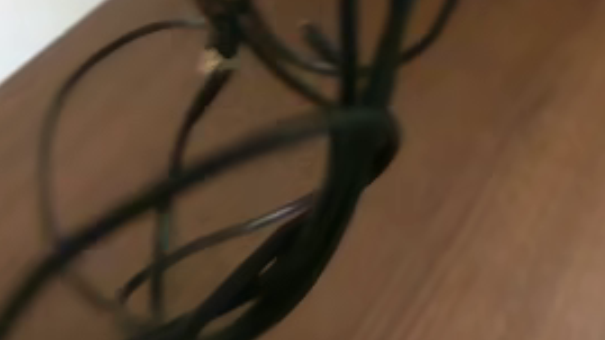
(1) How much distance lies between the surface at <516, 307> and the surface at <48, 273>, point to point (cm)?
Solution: 31 cm.
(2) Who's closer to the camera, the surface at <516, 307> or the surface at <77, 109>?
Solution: The surface at <516, 307>.
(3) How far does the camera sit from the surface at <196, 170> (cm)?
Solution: 54 cm.
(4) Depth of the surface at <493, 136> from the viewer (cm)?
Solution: 55 cm.
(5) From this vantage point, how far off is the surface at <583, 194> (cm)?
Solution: 51 cm.
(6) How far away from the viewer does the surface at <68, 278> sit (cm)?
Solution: 51 cm.
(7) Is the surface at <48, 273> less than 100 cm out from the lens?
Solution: Yes.
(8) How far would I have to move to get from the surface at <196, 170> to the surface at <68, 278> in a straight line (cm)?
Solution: 11 cm.
